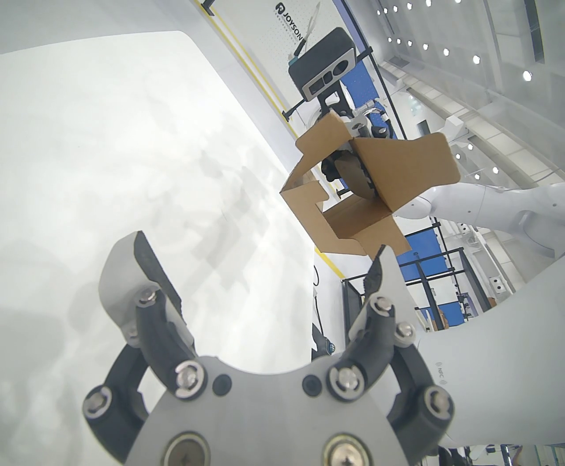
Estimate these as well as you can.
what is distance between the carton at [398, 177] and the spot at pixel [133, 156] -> 288 mm
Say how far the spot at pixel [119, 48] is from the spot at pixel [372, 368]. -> 462 mm
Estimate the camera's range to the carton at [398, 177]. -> 162 mm
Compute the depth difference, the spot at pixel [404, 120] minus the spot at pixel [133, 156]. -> 4894 mm
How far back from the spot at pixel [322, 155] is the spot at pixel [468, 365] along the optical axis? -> 164 mm
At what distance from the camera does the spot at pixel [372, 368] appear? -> 61 mm
